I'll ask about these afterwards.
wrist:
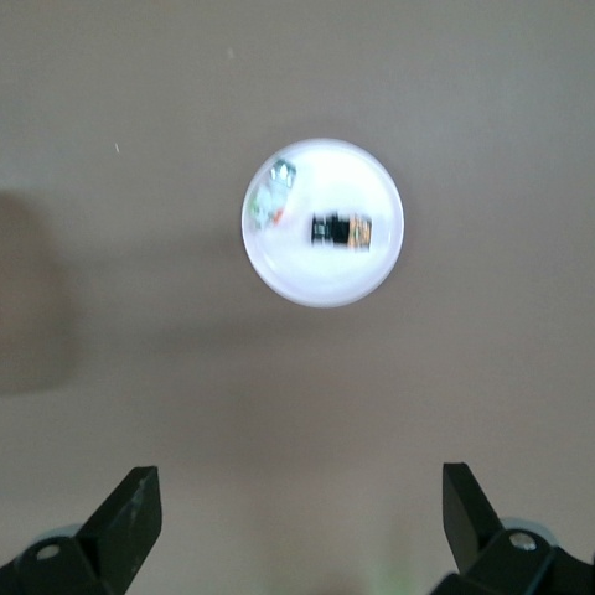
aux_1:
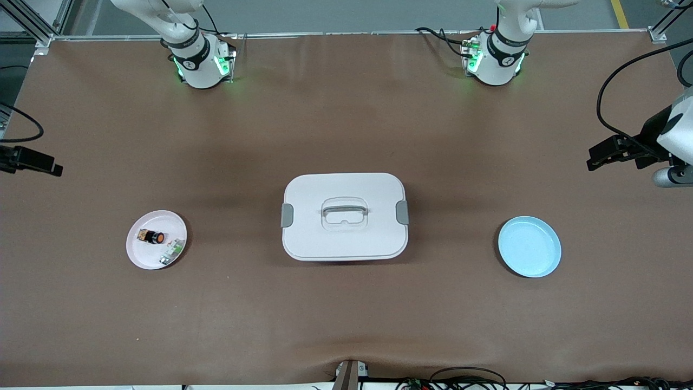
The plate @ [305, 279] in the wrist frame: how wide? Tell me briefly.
Around 18.4 centimetres, I'd say.
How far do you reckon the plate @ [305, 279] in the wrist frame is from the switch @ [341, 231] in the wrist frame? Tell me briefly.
About 7.3 centimetres.
